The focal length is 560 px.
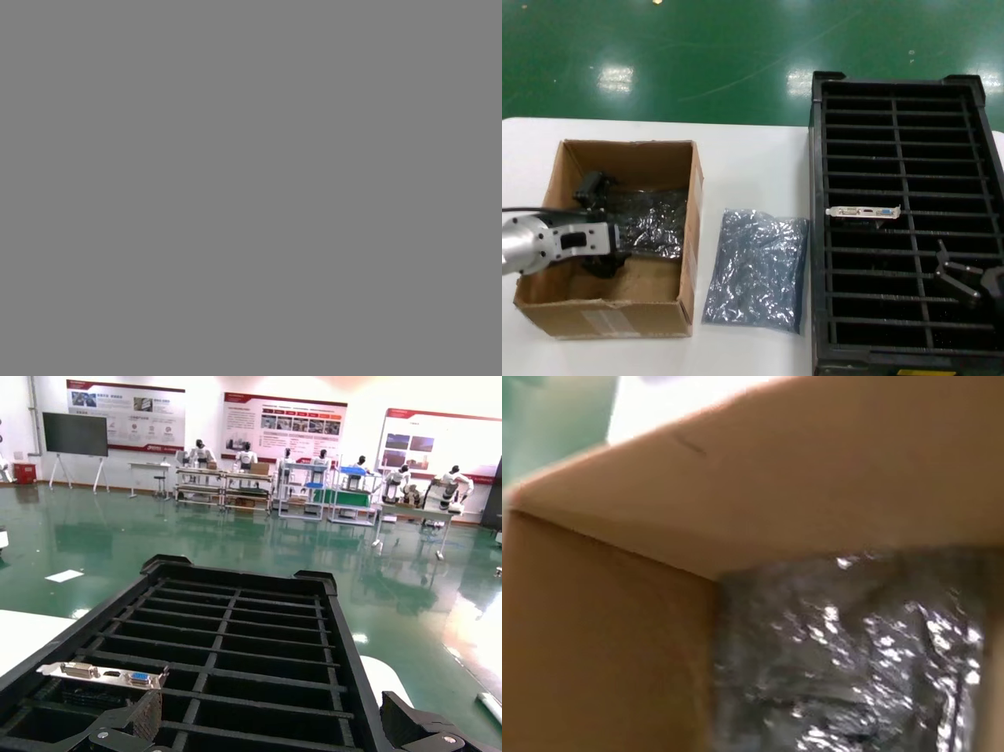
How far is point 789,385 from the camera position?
15.2 centimetres

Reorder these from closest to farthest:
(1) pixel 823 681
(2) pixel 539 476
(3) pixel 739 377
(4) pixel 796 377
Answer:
(4) pixel 796 377, (2) pixel 539 476, (1) pixel 823 681, (3) pixel 739 377

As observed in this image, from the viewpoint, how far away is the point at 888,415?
0.525 ft

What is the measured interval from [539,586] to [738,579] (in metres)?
0.119

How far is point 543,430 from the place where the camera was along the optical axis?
227.1cm

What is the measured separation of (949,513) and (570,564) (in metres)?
0.174

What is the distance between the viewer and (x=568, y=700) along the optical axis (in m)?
0.259

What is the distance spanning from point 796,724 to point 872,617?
2.72 inches

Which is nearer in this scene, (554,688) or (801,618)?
(554,688)

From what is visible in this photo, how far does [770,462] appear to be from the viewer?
0.194 m

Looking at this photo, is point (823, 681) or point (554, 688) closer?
point (554, 688)

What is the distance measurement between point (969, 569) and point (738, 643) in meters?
0.138

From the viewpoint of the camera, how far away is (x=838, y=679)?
281 mm

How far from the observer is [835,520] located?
238 mm

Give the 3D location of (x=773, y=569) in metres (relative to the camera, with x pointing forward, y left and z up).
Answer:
(0.312, -0.012, -0.003)

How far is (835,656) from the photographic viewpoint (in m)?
0.285

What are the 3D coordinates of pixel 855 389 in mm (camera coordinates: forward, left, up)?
(150, -28, 47)

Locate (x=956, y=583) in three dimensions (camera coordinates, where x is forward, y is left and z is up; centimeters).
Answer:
(26.0, -9.7, -0.9)

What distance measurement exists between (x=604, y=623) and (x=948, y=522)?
0.170m

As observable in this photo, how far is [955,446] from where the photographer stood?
0.565ft

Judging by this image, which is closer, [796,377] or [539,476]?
[796,377]

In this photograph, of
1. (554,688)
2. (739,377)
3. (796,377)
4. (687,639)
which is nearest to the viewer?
(796,377)

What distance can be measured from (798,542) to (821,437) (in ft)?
0.326
